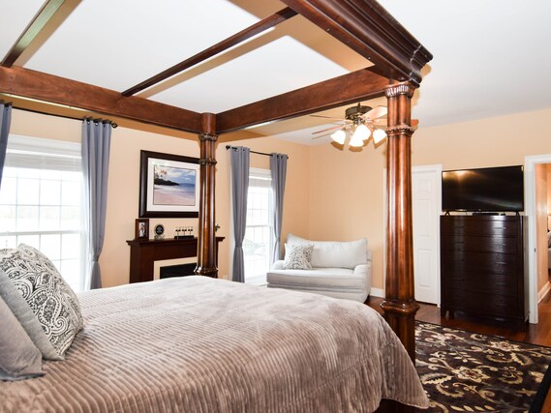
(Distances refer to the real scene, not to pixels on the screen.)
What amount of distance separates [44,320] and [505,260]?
4662 mm

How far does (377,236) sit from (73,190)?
4.39 metres

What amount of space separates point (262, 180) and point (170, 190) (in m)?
1.73

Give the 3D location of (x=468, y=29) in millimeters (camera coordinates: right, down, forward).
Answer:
(1337, -1229, 2464)

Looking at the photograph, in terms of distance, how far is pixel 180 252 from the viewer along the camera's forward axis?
4.57 meters

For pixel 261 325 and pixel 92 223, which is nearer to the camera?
pixel 261 325

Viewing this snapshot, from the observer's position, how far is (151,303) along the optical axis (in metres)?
2.11

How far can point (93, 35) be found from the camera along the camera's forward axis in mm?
2546

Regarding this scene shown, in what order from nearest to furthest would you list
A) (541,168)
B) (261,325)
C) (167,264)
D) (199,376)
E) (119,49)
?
1. (199,376)
2. (261,325)
3. (119,49)
4. (167,264)
5. (541,168)

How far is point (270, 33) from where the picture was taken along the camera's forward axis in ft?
8.22

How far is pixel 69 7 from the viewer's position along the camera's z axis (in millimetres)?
2186

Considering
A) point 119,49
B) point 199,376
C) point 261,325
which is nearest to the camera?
point 199,376

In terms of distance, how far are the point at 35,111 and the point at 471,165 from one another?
5.31 m

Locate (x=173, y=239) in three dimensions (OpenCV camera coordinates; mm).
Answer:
(-1281, 415, 4513)

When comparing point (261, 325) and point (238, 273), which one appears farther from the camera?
point (238, 273)

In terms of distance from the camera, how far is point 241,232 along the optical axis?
17.7 feet

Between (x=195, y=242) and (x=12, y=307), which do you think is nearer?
(x=12, y=307)

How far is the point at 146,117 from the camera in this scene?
3016mm

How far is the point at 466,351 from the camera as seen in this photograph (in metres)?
3.45

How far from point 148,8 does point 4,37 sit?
1245mm

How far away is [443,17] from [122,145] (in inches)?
140

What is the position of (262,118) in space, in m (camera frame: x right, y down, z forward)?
(-0.11, -0.74, 3.00)

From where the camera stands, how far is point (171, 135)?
188 inches
